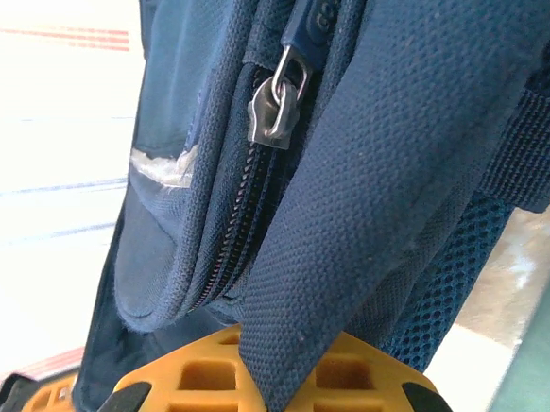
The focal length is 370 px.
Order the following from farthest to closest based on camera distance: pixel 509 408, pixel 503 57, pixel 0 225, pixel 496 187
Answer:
1. pixel 0 225
2. pixel 509 408
3. pixel 496 187
4. pixel 503 57

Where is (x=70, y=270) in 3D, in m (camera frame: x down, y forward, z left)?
(0.108, 0.616, 0.342)

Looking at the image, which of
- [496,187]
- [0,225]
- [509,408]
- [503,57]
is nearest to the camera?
[503,57]

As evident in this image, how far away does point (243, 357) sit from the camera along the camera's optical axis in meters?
0.066

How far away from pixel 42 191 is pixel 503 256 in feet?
2.011

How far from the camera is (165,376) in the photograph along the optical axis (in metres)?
0.065

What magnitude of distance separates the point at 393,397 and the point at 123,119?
0.642 metres

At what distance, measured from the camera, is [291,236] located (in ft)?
0.193

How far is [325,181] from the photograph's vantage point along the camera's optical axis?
5.5 centimetres

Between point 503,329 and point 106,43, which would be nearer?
point 503,329

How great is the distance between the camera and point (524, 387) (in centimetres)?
14.9

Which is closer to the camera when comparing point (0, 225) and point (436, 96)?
point (436, 96)

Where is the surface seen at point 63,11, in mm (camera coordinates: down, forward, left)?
(-281, 532, 306)

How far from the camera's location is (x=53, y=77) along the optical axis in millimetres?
542

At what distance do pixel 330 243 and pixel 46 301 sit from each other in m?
0.689

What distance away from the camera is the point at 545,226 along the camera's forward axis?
144 mm

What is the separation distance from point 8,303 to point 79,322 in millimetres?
115

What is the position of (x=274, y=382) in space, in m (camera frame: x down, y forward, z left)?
(0.029, 0.061, 0.000)

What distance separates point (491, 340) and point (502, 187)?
4.85 inches

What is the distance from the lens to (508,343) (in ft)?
0.536

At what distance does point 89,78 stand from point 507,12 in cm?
63.8

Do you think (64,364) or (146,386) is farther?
(64,364)

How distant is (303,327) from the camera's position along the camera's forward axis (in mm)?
56
